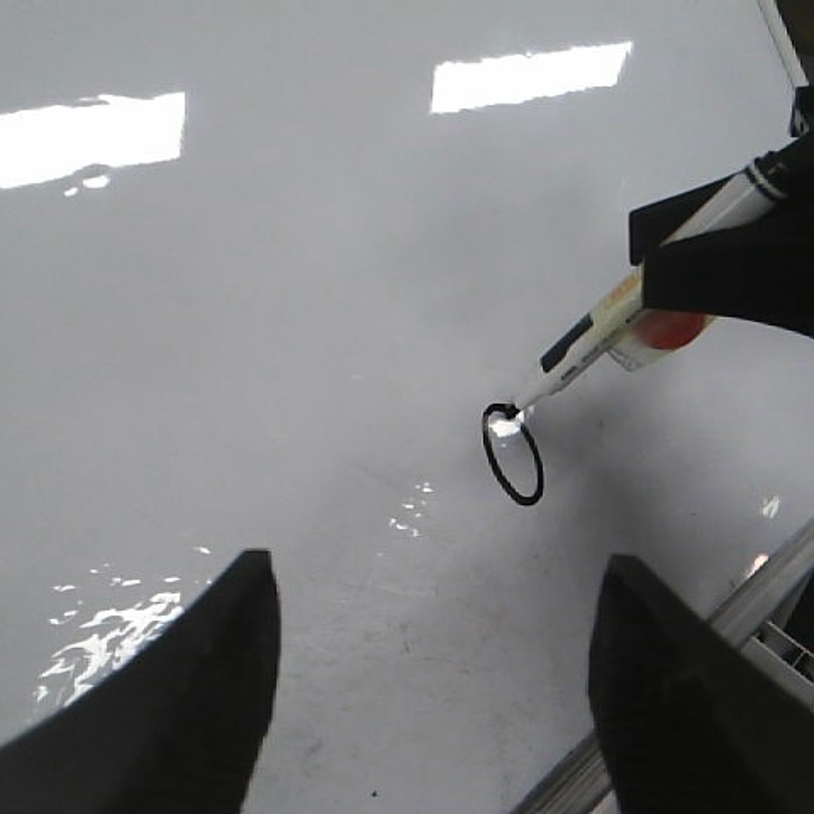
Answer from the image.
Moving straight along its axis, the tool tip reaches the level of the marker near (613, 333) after 0.186 metres.
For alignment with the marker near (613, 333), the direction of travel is right.
